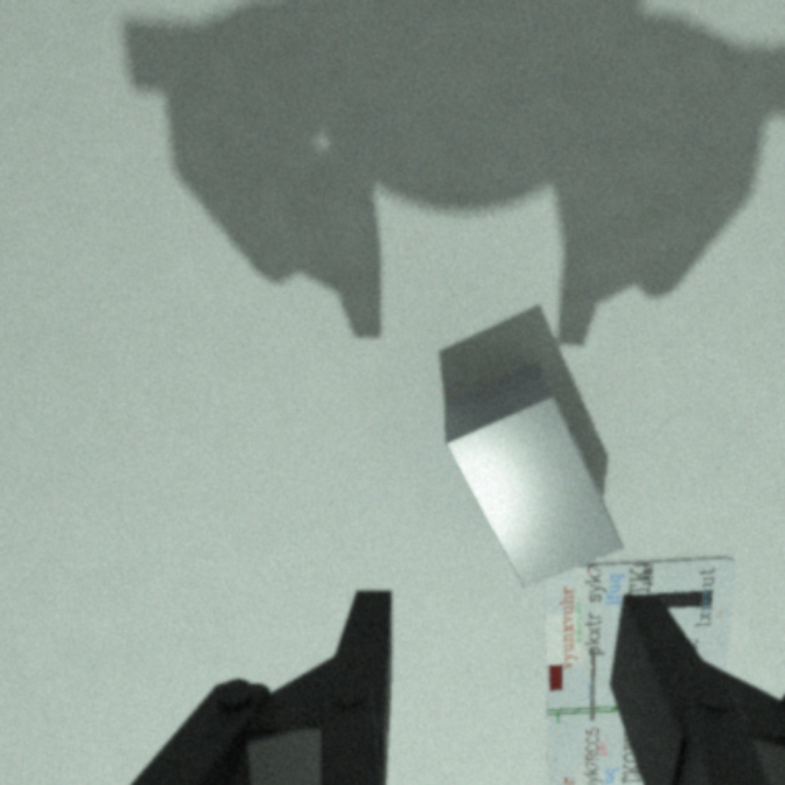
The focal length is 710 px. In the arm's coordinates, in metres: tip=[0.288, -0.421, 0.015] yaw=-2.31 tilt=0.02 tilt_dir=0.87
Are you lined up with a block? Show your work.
Block: pixel (529, 476)
Where the gripper would land: (487, 503)
Offset right in the image ≈ 0.010 m
Offset up in the image ≈ 0.007 m
Image right, in the arm's axes = (cos(yaw), sin(yaw)) = (cos(-2.31), sin(-2.31)) = (-0.674, -0.739)
Image up, in the arm's axes = (-sin(yaw), cos(yaw)) = (0.739, -0.674)
Move = offset right × image right + offset up × image up = 0.010 × (-0.674, -0.739) + 0.007 × (0.739, -0.674) = (-0.002, -0.012) m
Target = tip + move = (0.288, -0.421) + (-0.002, -0.012) = (0.286, -0.433) m
Length of the move = √((-0.002)² + (-0.012)²) = 0.012 m
Lined up (within 0.02 m)? 0.012 < 0.02, so yes
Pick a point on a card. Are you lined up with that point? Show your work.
Card: pixel (589, 645)
Where the gripper would land: (487, 503)
Offset right in the image ≈ 0.036 m
Offset up in the image ≈ -0.062 m
Image right, in the arm's axes = (cos(yaw), sin(yaw)) = (cos(-2.31), sin(-2.31)) = (-0.674, -0.739)
Image up, in the arm's axes = (-sin(yaw), cos(yaw)) = (0.739, -0.674)
Move = offset right × image right + offset up × image up = 0.036 × (-0.674, -0.739) + (-0.062) × (0.739, -0.674) = (-0.070, 0.015) m
Target = tip + move = (0.288, -0.421) + (-0.070, 0.015) = (0.218, -0.406) m
Length of the move = √((-0.070)² + 0.015²) = 0.072 m
Lined up (within 0.02 m)? 0.072 ≥ 0.02, so no
